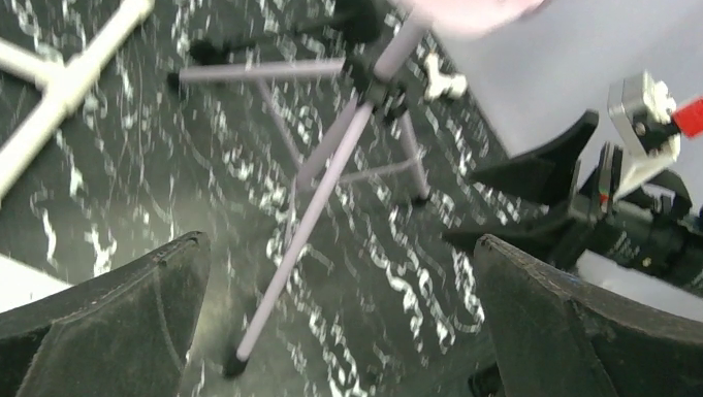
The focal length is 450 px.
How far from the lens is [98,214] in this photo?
1.567 feet

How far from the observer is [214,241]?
0.52 meters

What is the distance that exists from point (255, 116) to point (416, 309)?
35.2 centimetres

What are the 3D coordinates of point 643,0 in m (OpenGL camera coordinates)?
(0.437, 0.297, -0.659)

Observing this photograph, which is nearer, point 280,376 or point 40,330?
point 40,330

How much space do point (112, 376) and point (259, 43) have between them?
2.225 ft

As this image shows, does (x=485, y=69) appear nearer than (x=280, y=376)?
No

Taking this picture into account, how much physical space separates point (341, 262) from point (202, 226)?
18.1cm

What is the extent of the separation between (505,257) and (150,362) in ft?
0.31

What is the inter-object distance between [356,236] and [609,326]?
1.786ft

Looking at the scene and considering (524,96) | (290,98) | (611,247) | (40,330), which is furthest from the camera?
(524,96)

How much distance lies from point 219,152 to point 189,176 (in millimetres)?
56

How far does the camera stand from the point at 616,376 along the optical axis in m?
0.07

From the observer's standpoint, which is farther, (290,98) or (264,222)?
(290,98)

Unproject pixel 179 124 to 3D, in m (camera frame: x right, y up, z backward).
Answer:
(-0.224, 0.096, -0.573)

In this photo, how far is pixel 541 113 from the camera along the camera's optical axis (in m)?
0.83

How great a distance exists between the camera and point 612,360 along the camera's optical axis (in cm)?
7.4

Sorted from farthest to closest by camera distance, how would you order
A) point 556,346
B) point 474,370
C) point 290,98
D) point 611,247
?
point 290,98, point 474,370, point 611,247, point 556,346

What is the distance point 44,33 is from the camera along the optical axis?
54.5cm

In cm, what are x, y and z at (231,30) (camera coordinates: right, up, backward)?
(-18.8, 26.4, -69.0)

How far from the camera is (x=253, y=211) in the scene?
1.852 feet

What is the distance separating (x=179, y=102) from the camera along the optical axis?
0.59 metres

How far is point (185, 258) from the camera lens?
0.419 ft
